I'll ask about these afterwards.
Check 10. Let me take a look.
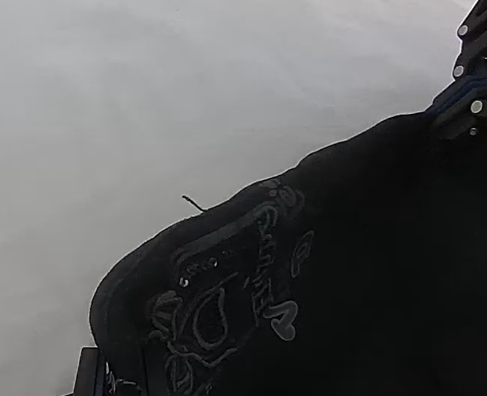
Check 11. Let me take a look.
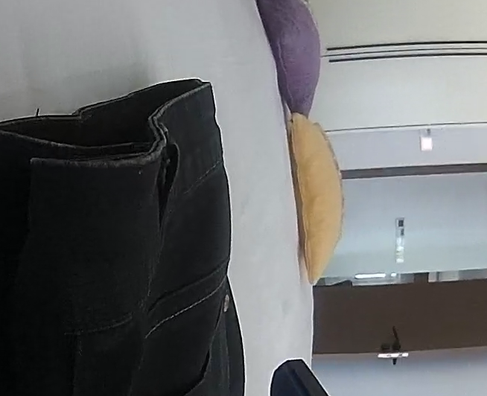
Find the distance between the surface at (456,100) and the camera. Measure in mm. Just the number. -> 2553
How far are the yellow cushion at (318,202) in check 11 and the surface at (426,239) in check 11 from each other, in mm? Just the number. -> 3308
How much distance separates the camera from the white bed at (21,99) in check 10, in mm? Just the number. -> 343
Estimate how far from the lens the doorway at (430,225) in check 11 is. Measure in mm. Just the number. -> 4095
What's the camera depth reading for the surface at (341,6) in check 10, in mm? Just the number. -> 417
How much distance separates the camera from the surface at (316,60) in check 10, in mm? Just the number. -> 366
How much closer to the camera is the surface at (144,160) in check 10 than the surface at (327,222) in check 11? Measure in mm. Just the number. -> 945
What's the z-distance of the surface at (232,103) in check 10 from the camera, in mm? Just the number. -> 335
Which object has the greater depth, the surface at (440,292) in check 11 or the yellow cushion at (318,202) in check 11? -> surface at (440,292) in check 11
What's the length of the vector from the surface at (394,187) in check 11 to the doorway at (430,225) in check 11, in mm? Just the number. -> 518
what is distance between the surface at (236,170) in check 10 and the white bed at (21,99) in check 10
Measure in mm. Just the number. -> 190
